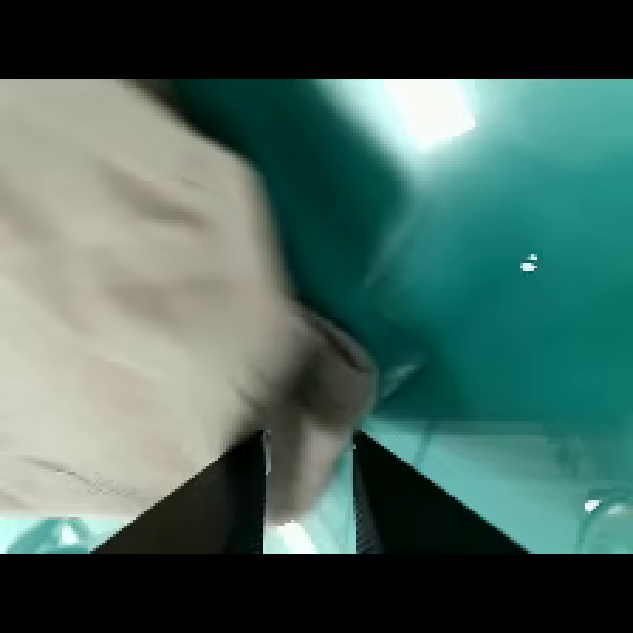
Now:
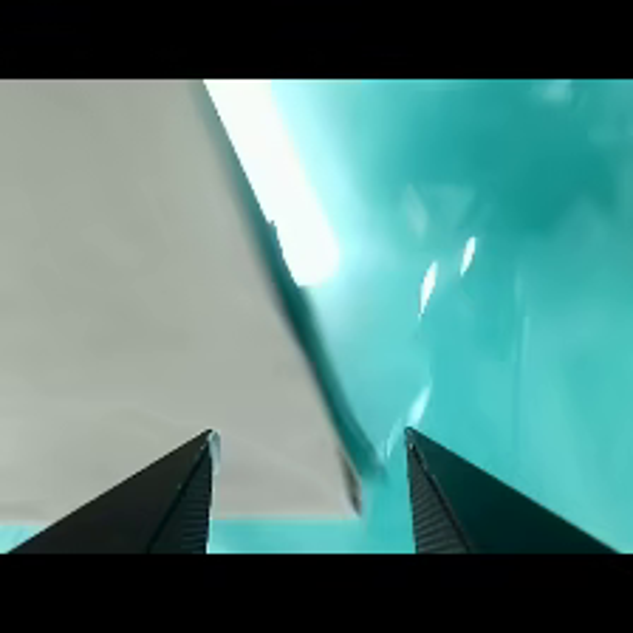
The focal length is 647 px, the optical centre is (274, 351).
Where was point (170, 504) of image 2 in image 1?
on the gripper
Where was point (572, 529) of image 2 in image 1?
on the gripper
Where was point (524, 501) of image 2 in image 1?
on the gripper
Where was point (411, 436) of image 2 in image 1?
on the gripper
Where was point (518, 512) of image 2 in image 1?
on the gripper
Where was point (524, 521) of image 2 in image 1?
on the gripper
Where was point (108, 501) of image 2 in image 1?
on the gripper
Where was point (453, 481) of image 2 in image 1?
on the gripper
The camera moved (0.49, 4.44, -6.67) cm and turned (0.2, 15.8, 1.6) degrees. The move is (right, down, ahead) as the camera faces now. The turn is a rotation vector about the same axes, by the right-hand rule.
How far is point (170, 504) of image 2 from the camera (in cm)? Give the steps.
In image 1: it moves with the camera, so can't triangulate
Estimated depth ≈ 12.9 cm
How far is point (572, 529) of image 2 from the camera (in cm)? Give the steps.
In image 1: it moves with the camera, so can't triangulate
Estimated depth ≈ 10.8 cm
